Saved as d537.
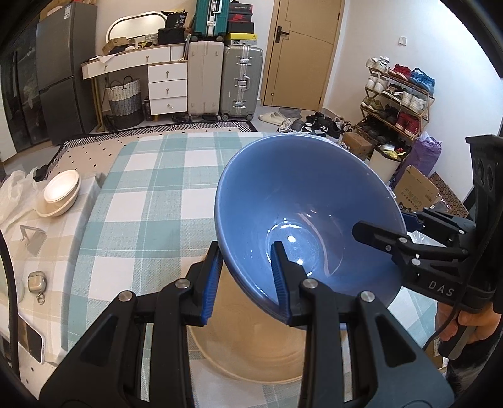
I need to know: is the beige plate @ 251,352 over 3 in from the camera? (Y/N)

Y.

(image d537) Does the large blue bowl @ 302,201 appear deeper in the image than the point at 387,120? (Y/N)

N.

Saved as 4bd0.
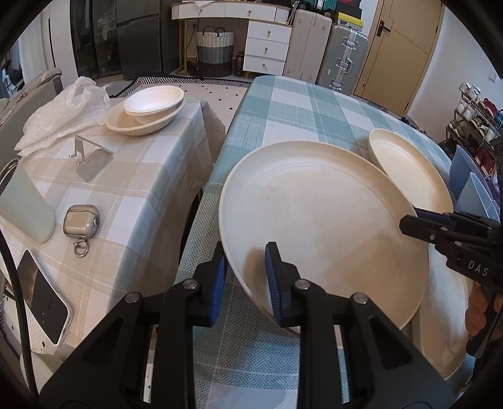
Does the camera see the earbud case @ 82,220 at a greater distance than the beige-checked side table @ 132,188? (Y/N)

N.

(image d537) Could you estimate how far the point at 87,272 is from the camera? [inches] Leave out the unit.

8.4

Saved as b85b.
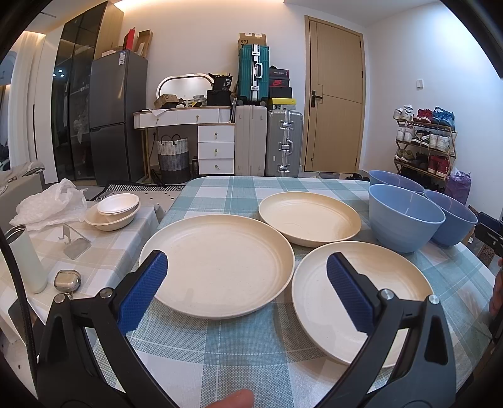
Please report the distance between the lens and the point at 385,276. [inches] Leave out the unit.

8.0

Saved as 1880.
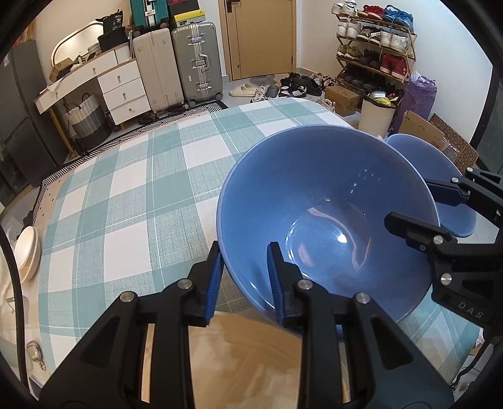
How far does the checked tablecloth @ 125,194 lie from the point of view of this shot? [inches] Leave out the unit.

10.9

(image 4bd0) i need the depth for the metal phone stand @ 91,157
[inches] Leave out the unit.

11.7

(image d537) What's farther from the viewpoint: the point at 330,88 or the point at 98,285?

point at 330,88

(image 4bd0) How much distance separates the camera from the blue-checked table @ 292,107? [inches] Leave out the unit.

12.0

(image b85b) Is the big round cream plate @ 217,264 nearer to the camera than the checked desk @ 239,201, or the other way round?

big round cream plate

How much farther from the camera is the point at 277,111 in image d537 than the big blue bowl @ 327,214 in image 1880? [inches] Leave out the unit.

76.2

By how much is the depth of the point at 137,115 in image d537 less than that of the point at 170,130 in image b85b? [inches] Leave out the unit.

18.2

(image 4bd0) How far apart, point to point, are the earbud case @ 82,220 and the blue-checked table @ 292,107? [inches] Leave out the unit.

14.8

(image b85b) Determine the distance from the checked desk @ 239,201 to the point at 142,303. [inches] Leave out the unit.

15.0

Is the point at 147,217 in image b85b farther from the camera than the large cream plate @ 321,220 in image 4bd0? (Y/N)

Y.

